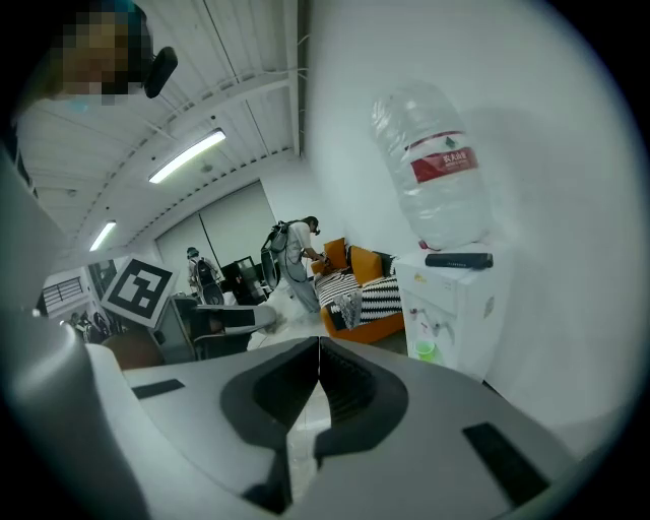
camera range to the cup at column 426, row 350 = 0.473 m
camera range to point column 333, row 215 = 2.528 m
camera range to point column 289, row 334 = 1.754 m
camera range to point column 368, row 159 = 0.945 m
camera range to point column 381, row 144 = 0.377 m
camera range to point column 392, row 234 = 1.056 m
